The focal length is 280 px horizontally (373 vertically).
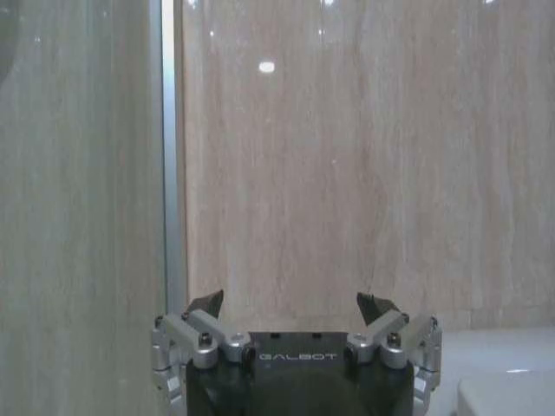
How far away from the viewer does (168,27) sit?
519 millimetres

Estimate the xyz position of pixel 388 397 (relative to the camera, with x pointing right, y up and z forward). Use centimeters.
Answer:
(3.9, -5.0, 10.0)

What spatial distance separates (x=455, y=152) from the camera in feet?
1.869

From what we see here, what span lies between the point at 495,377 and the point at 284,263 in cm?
33.6

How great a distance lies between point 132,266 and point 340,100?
467 mm

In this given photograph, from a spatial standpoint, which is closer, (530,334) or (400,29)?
(530,334)

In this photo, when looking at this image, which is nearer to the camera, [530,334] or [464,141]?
[530,334]

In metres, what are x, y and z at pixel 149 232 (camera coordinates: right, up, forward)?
(-0.236, -0.027, 0.508)

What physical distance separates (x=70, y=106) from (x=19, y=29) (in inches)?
5.87

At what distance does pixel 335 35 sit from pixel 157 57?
0.349 meters

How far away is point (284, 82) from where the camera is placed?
0.565 metres

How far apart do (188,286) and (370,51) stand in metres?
0.508

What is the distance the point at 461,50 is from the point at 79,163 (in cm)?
78.6

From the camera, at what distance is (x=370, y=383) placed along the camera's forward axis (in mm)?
105

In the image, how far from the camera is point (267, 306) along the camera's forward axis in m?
0.540

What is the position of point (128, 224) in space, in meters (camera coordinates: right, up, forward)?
(-0.280, -0.015, 0.519)

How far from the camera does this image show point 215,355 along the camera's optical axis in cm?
11.5

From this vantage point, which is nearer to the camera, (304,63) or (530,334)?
(530,334)

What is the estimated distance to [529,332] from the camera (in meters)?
0.447

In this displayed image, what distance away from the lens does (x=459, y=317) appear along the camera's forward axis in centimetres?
55.3

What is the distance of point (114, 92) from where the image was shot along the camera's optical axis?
0.535 meters
